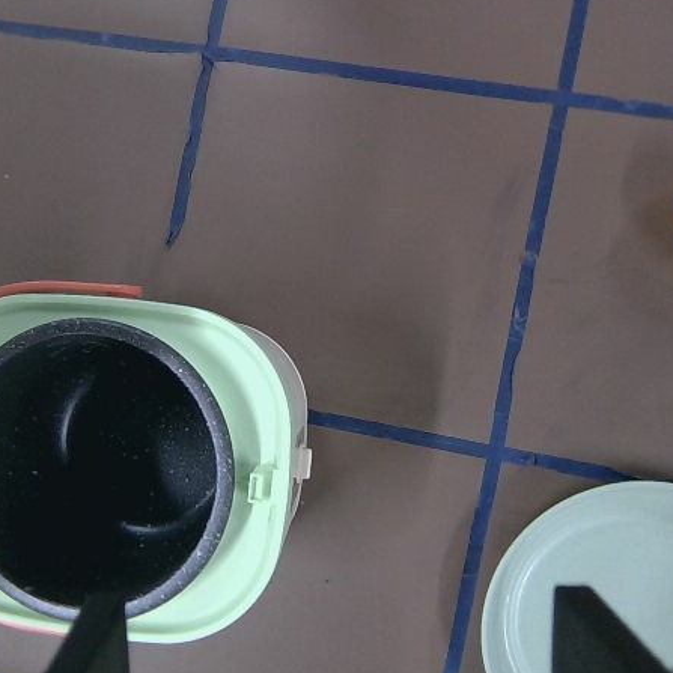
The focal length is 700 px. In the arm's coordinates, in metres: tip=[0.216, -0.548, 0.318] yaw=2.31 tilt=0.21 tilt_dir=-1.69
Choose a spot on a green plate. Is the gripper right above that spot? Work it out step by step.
Green plate: at (666, 553)
Going straight down, the gripper lands at: (368, 464)
Gap right in the image: about 0.190 m
Gap up in the image: about -0.058 m
Image right, in the arm's axes = (cos(yaw), sin(yaw)) = (cos(2.31), sin(2.31)) = (-0.674, 0.739)
Image up, in the arm's axes = (-sin(yaw), cos(yaw)) = (-0.739, -0.674)
Move = gap right * image right + gap up * image up = 0.190 * (-0.674, 0.739) + (-0.058) * (-0.739, -0.674) = (-0.085, 0.180) m
New position = tip + move = (0.216, -0.548) + (-0.085, 0.180) = (0.131, -0.368) m
Length of the move = sqrt((-0.085)^2 + 0.180^2) = 0.199 m
Lined up (within 0.02 m)? 0.199 >= 0.02, so no
